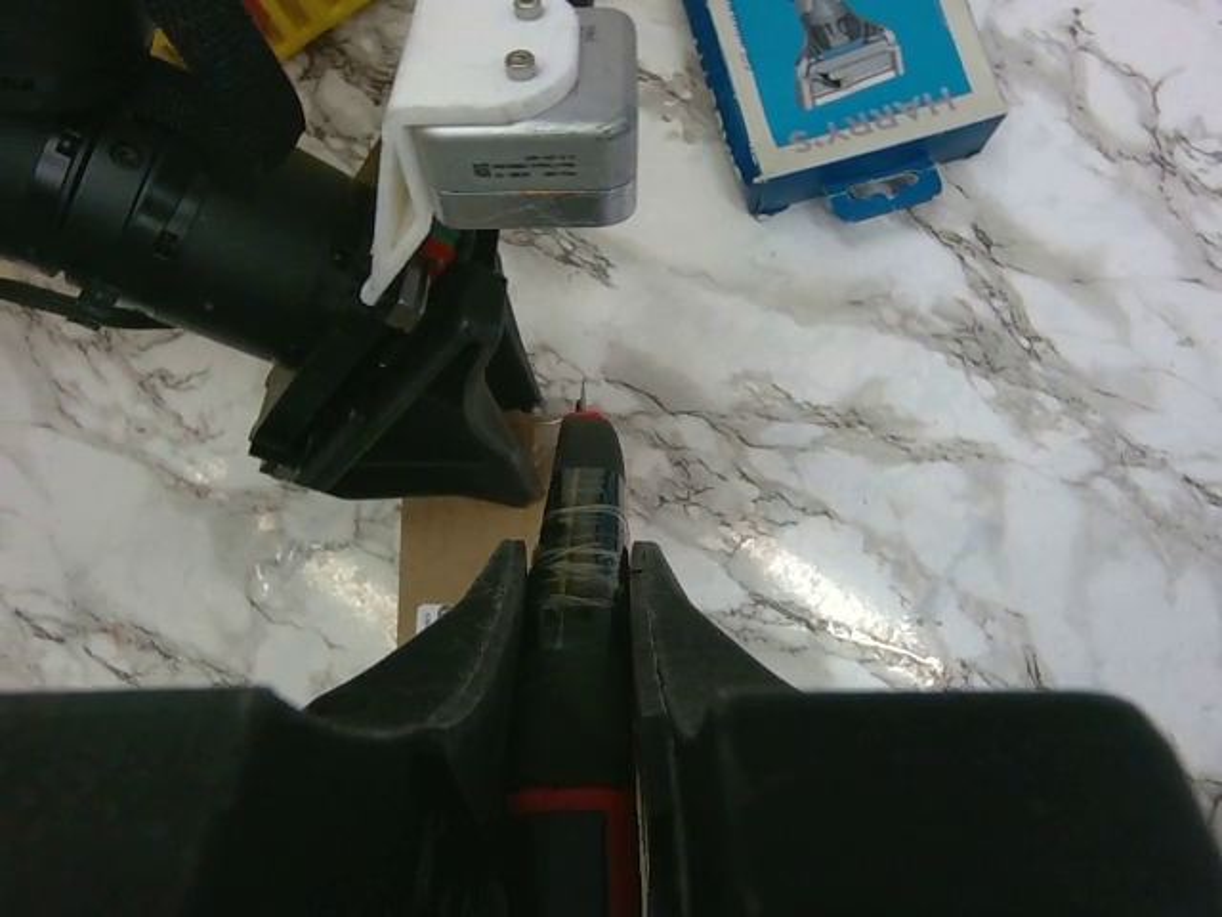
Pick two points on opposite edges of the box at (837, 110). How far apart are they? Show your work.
Real size ~ 12.4 cm
Opposite edges: (720, 110), (1003, 110)
Size in pixels = 1003 - 720 = 283 px
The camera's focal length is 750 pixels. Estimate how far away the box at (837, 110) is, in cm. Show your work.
Distance = focal length * real size / size in pixels = 750 * 12.4 / 283 = 32.9 cm
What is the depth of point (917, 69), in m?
0.335
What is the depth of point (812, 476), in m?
0.352
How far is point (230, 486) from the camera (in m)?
0.367
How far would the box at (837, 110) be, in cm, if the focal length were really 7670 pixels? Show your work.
Distance = focal length * real size / size in pixels = 7670 * 12.4 / 283 = 336.1 cm
